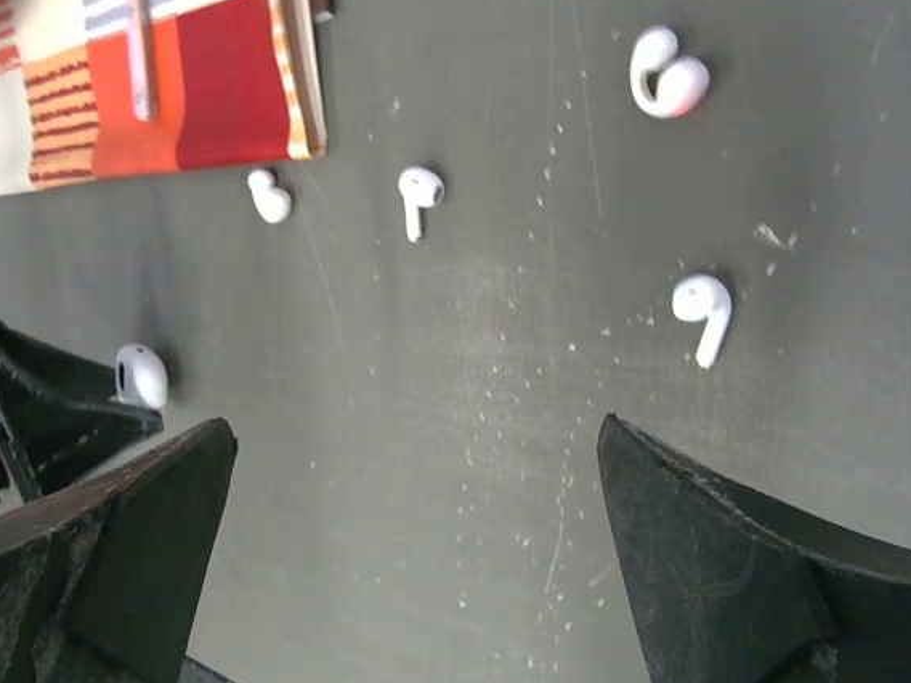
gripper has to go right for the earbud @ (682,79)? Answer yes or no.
Yes
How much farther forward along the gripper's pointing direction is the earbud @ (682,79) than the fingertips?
Approx. 4.4 in
